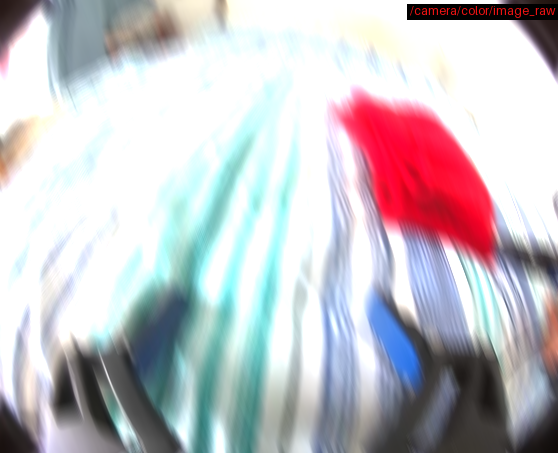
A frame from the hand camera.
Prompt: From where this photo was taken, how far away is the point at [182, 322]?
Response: About 8 cm.

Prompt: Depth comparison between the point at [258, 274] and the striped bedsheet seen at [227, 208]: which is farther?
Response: The striped bedsheet seen at [227, 208].

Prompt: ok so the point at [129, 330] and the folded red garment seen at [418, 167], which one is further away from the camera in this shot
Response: The folded red garment seen at [418, 167].

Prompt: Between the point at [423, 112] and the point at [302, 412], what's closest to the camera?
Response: The point at [302, 412].

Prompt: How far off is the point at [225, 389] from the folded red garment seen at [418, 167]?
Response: About 19 cm.

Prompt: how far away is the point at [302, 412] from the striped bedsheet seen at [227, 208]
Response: About 11 cm.

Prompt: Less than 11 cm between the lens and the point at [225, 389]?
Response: Yes.

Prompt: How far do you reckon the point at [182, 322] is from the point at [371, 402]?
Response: About 10 cm.

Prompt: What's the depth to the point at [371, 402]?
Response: About 7 cm.

